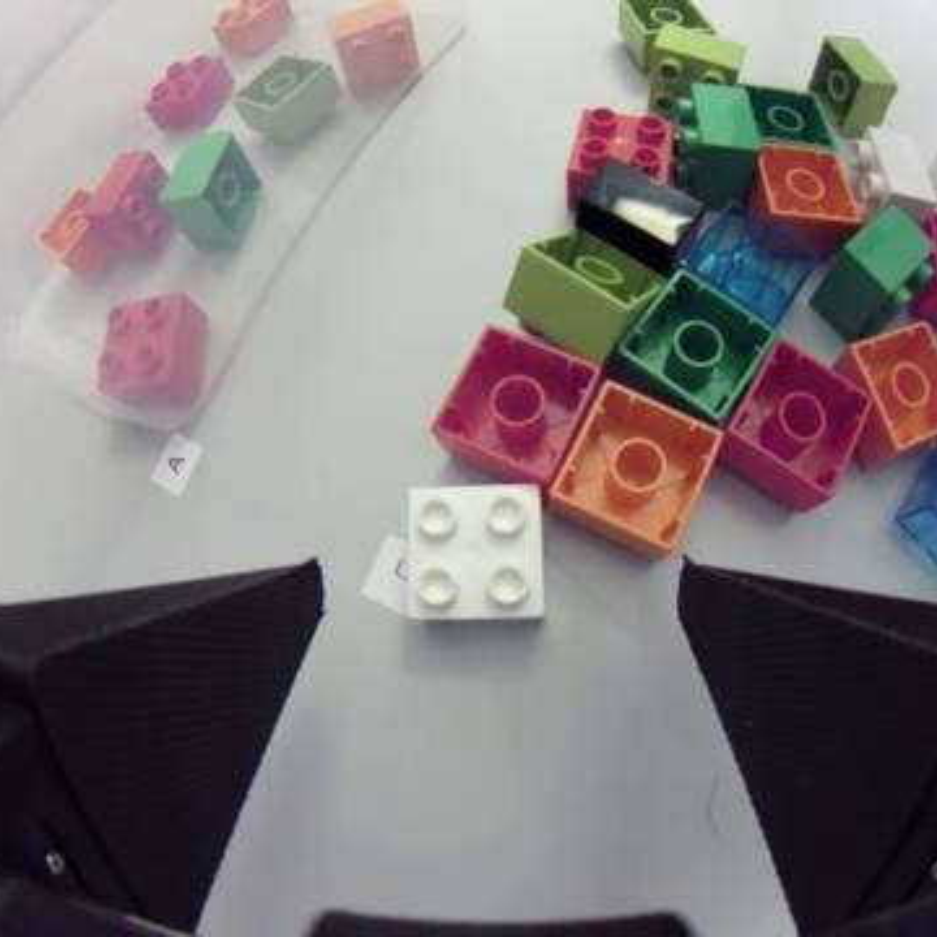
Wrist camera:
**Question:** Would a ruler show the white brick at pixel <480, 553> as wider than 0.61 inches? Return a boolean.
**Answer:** true

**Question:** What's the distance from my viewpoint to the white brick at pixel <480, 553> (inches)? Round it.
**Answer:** 5 inches

